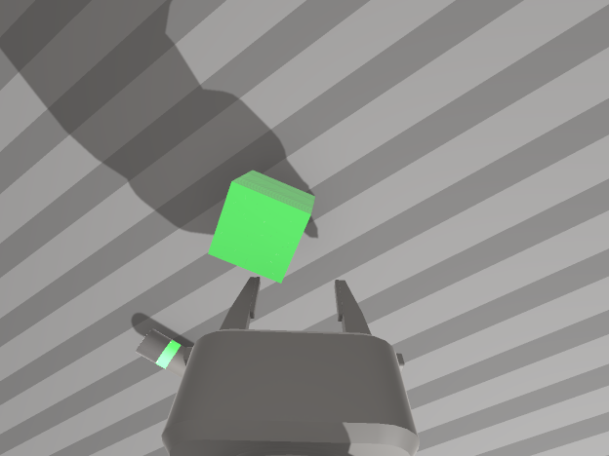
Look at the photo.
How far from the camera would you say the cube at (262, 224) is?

About 6.1 inches.

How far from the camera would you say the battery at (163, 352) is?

About 8.5 inches.

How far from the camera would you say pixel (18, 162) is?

About 7.8 inches.

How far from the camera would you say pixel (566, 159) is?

About 6.7 inches.

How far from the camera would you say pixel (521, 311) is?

About 7.9 inches.

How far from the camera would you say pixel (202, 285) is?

About 8.5 inches.

